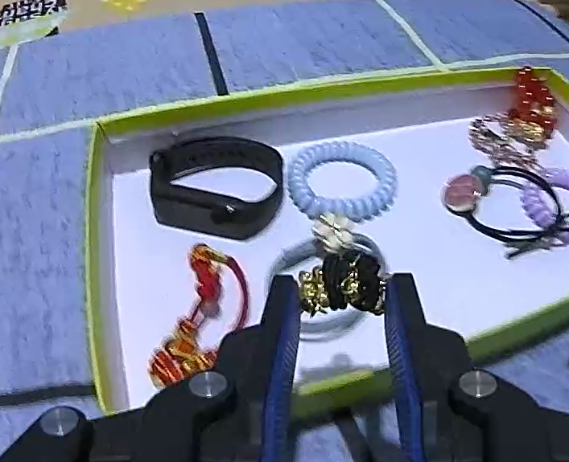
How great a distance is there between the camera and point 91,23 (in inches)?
19.72

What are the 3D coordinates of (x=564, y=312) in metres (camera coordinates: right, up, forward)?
(0.108, -0.035, 0.171)

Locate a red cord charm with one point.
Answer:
(203, 316)

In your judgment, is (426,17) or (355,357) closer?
(355,357)

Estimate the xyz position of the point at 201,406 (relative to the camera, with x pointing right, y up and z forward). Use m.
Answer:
(-0.014, -0.029, 0.078)

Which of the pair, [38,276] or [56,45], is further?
[56,45]

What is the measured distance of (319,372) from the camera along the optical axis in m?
0.18

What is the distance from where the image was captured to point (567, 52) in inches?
13.93

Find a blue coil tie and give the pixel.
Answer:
(344, 180)

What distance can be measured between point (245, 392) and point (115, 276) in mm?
138

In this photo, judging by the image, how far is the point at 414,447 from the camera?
0.07 m

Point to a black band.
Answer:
[219,192]

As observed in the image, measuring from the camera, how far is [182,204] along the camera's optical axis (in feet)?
0.70

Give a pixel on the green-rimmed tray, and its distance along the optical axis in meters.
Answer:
(96, 252), 0.187 meters

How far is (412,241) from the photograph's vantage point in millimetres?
223

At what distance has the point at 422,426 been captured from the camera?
0.07m

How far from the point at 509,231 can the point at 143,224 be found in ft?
0.57

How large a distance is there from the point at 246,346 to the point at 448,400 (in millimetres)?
41

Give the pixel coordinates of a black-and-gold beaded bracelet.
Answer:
[344, 288]

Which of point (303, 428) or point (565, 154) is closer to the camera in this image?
point (303, 428)

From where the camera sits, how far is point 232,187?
244 millimetres

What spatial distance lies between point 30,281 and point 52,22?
424 mm
